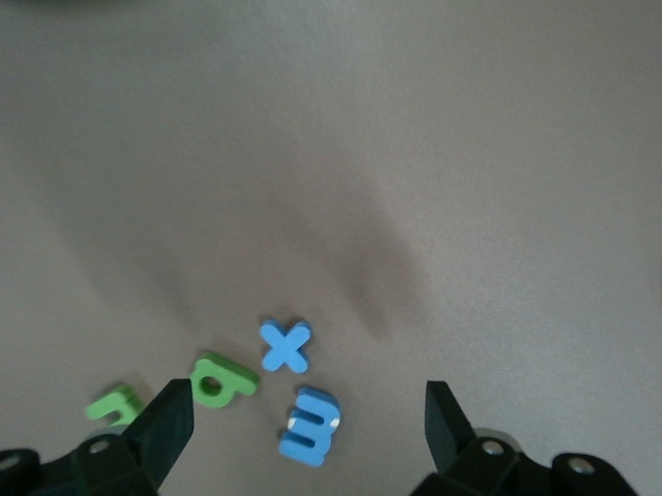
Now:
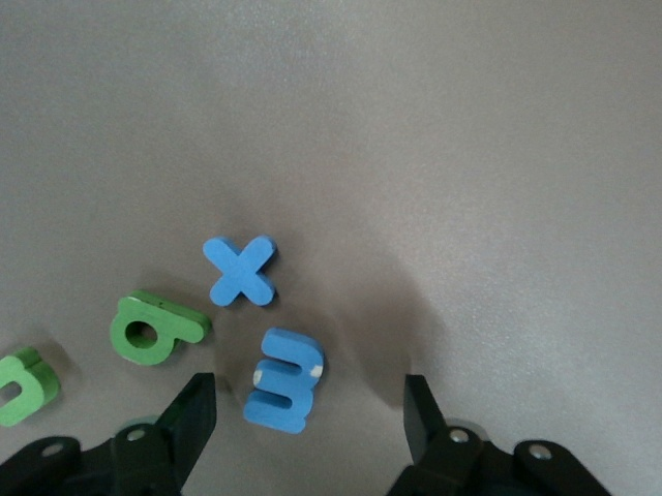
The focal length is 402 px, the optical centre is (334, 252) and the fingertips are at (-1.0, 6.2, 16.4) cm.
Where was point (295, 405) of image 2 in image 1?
[317, 446]
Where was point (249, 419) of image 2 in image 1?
[282, 453]
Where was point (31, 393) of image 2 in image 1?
[128, 418]
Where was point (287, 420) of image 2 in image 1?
[310, 456]
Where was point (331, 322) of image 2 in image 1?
[348, 388]
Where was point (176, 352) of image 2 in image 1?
[234, 401]
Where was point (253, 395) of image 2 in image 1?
[287, 436]
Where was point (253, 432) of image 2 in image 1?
[284, 463]
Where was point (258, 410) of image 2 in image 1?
[289, 447]
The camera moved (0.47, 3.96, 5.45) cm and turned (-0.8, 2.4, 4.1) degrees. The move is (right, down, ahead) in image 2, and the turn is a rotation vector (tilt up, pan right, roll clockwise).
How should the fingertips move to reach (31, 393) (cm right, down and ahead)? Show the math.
Same point in image 1: (128, 418)
Lens distortion: small
Without the rotation = (128, 418) rotated by (0.8, -2.4, -4.1) degrees = (120, 430)
Parallax in x = 120 - 31 = 89 px
Pixels from centre = 120 - 334 = -214 px
Depth = (focal length · move right - pixels from centre · move ahead) / parallax = (402 · 0.47 - (-214) · 5.45) / 89 = (188.94 - (-1166.3)) / 89 = 1355.24 / 89 = 15.2 cm
Right of the camera ≈ -11.6 cm
Down from the camera ≈ 5.4 cm
From the fingertips = (right, down, depth) - fingertips = (-11.6, 5.4, 15.2) - (-1.0, 6.2, 16.4) = (-10.6, -0.8, -1.2) cm
Between the fingers? no
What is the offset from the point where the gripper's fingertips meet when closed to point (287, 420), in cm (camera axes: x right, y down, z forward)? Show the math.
Same point in image 1: (310, 456)
Lens distortion: small, but the point shifts too little to triangulate reliably
Depth ≈ 14.4 cm
Right of the camera = (x - centre x) · depth / focal length = (287 - 334) · 14.4 / 402 = -1.7 cm
Down from the camera = (y - centre y) · depth / focal length = (420 - 252) · 14.4 / 402 = 6.0 cm
From the fingertips = (right, down, depth) - fingertips = (-1.7, 6.0, 14.4) - (-1.0, 6.2, 16.4) = (-0.7, -0.2, -2.0) cm
Between the fingers? yes
